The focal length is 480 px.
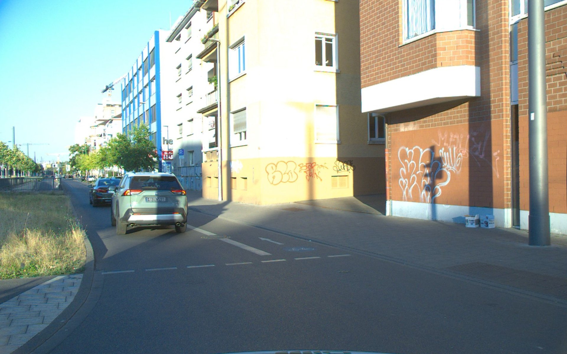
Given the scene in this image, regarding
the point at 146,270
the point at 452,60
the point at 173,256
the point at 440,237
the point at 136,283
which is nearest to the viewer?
the point at 136,283

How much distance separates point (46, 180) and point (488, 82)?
3703cm

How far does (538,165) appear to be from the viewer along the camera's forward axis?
944 centimetres

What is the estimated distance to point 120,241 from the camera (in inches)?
440

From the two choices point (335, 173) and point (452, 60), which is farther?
point (335, 173)

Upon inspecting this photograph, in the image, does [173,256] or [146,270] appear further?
[173,256]

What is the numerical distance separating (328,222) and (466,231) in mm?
4384

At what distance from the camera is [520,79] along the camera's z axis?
1154 centimetres

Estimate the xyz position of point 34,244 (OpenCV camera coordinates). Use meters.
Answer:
(-4.74, 1.25, 8.93)

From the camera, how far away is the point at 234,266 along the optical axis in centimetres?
819

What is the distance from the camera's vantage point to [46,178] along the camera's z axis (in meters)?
39.4

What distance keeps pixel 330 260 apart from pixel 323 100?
15.6 meters

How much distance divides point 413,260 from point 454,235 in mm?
2840

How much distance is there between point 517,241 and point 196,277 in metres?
6.57

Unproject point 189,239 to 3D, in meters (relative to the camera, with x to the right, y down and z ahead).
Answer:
(-2.43, 1.54, 11.75)

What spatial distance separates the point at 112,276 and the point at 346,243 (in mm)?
5289

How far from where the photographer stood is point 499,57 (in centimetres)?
1197

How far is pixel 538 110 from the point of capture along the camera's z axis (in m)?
9.48

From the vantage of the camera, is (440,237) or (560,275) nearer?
(560,275)

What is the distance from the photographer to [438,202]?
1395 cm

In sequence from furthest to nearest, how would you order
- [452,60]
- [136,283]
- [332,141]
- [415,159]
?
[332,141], [415,159], [452,60], [136,283]

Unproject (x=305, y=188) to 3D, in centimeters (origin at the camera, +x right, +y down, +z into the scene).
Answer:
(82, 65, 2288)

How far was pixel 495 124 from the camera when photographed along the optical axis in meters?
12.2
